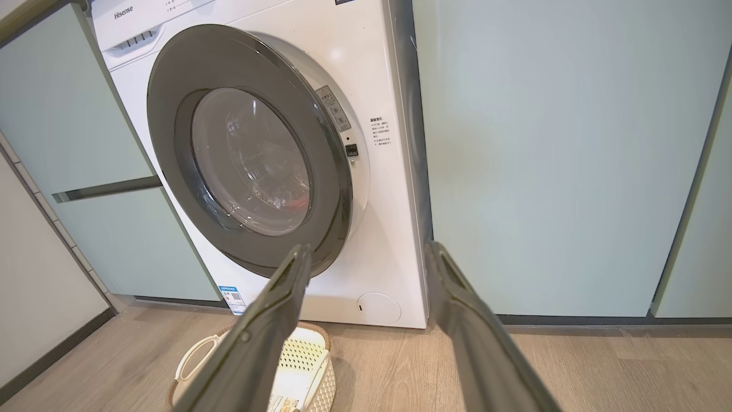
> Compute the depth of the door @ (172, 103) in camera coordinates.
About 55.3 cm.
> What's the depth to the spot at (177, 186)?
Estimated at 64.4 cm.
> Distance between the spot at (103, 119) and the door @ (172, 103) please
Looks like 25.7 cm.
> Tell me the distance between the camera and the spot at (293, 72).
Looks like 42.1 cm.
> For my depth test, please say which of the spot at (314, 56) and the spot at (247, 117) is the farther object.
the spot at (247, 117)
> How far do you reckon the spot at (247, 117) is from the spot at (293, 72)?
I'd say 19.7 cm.
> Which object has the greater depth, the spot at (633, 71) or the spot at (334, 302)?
The spot at (334, 302) is further.
